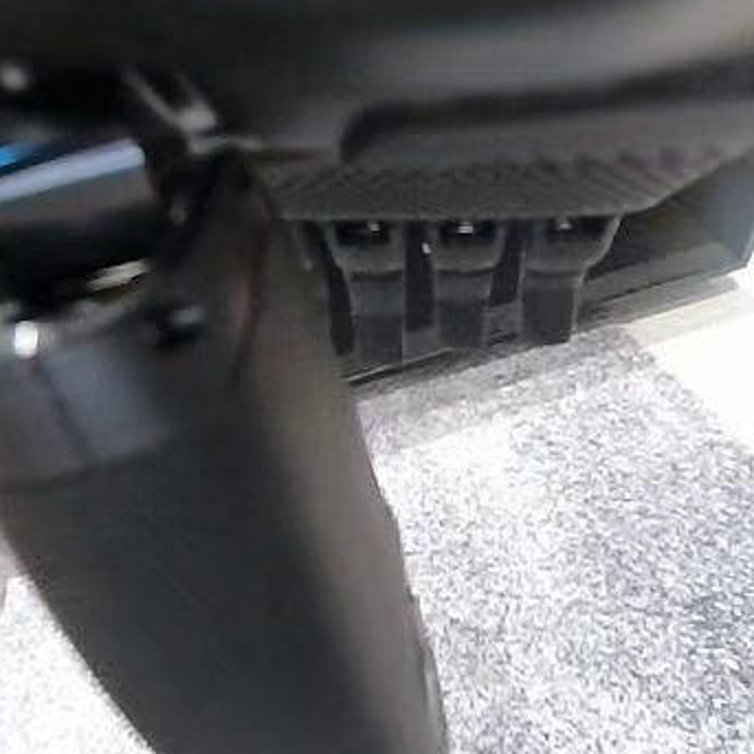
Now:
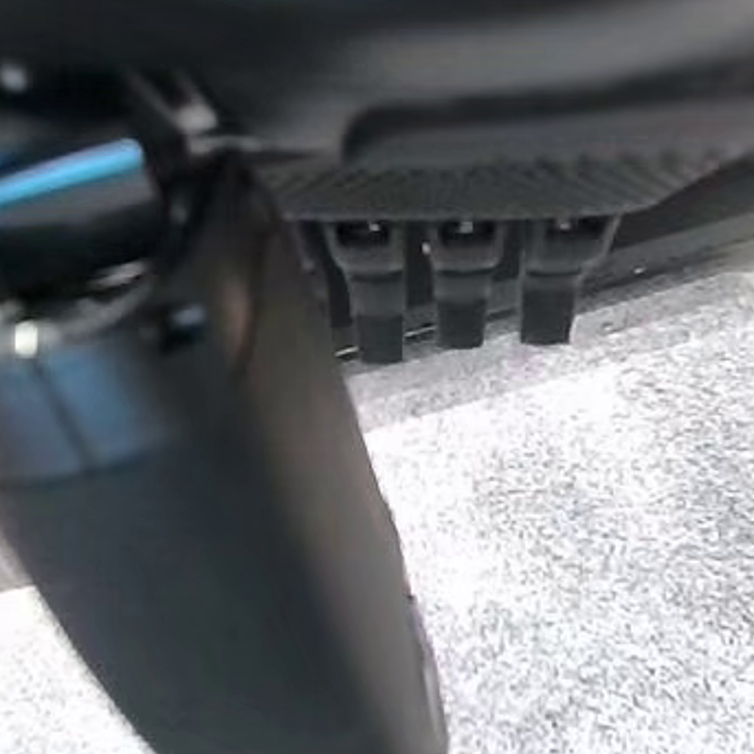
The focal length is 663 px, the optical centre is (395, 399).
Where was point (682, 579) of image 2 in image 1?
[574, 636]
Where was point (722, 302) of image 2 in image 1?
[604, 354]
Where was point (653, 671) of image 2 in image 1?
[548, 736]
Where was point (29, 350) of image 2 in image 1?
on the gripper
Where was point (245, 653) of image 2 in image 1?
on the gripper
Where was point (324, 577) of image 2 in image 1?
on the gripper
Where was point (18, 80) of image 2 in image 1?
on the gripper
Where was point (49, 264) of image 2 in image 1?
on the gripper
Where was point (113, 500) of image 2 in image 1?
on the gripper
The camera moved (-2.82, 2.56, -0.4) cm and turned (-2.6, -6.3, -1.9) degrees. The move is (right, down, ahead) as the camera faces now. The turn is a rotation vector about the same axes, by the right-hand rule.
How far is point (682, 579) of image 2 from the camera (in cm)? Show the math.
In image 1: (574, 636)
Lens distortion: small
With the camera's turn undone = (574, 636) rotated by (2.6, 6.3, 1.9) degrees = (644, 617)
Disparity in x = 644 - 682 = -38 px
Pixels from centre = 644 - 395 = 249 px
Depth = (focal length * move right - pixels from centre * move ahead) / disparity = (663 * (-2.82) - 249 * (-0.4)) / (-38) = (-1869.66 - (-99.6)) / (-38) = -1770.06 / (-38) = 46.6 cm
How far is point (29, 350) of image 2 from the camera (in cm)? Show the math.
In image 1: it moves with the camera, so can't triangulate
Estimated depth ~ 5.2 cm
